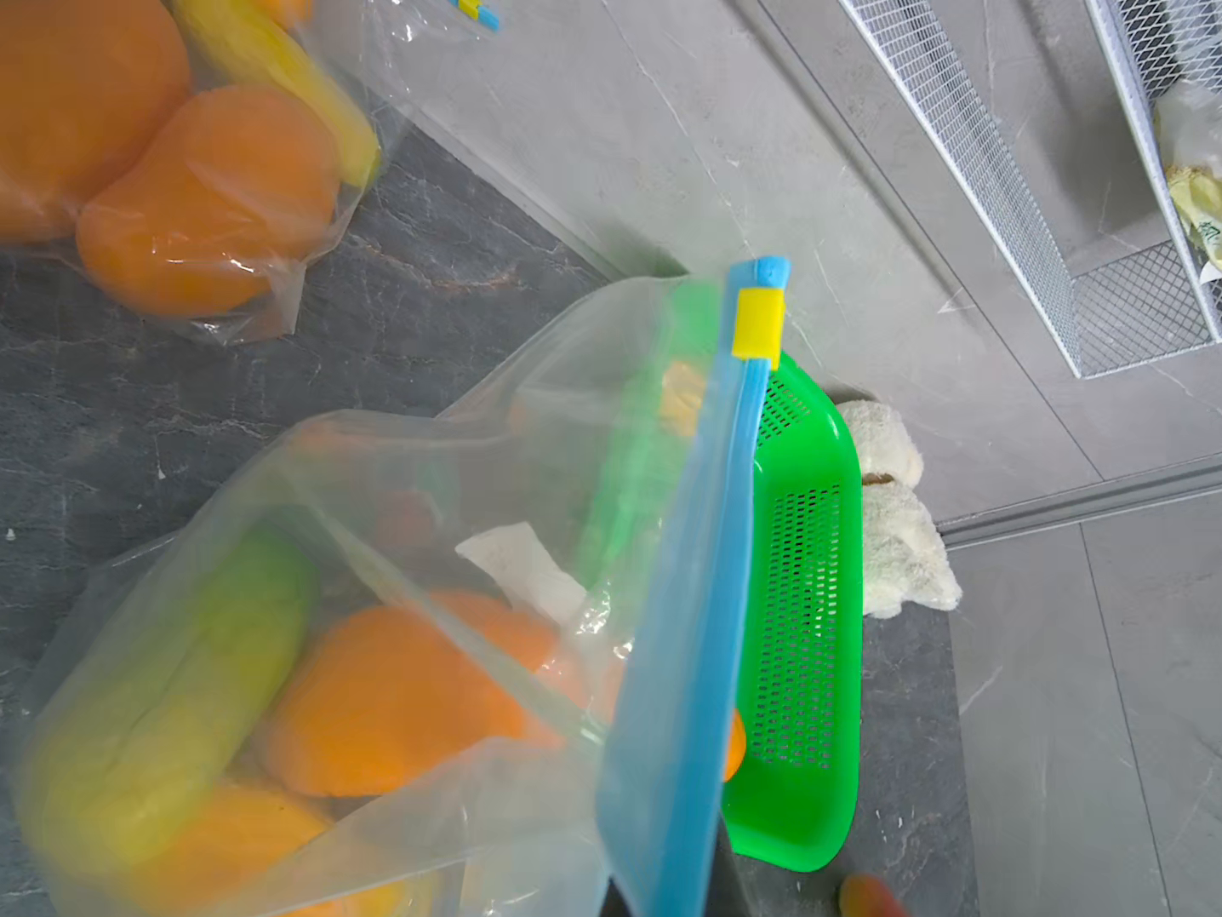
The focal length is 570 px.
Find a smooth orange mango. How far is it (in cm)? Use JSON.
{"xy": [219, 210], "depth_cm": 23.9}
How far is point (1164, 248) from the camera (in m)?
0.455
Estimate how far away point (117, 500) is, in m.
0.262
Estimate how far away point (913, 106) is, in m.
0.301
